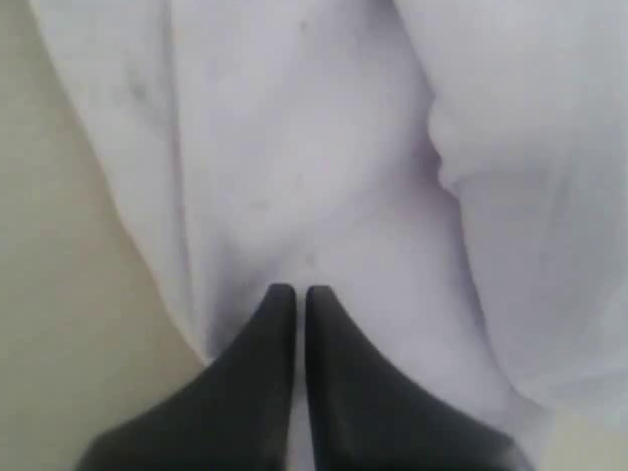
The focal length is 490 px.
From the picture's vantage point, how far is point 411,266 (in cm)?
16.4

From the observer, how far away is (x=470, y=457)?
0.176 ft

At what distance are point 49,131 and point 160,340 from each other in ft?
0.181

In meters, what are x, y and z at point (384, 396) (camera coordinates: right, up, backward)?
(0.010, -0.023, -0.072)

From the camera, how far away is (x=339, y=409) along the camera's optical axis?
0.220ft

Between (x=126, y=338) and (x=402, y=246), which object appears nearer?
(x=126, y=338)

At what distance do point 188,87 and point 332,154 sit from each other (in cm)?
4.5

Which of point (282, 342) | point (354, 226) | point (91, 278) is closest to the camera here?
point (282, 342)

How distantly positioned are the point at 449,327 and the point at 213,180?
98mm

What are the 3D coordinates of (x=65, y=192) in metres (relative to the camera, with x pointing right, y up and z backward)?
(-0.055, 0.010, -0.111)

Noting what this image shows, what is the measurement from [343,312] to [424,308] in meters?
0.075

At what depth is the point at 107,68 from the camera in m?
0.112

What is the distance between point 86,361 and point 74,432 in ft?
0.051

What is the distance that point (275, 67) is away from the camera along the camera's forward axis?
13.4cm

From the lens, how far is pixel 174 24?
119mm

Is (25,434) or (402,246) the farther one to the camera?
(402,246)

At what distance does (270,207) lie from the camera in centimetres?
13.5

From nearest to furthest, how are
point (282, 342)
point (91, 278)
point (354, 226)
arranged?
point (282, 342) → point (91, 278) → point (354, 226)

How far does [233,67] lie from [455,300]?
0.107 m

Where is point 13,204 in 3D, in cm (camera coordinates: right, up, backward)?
(-6.3, 0.7, -10.5)

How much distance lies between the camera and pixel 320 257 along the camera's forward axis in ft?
0.484

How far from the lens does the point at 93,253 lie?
114mm

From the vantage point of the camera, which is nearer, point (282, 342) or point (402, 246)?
point (282, 342)
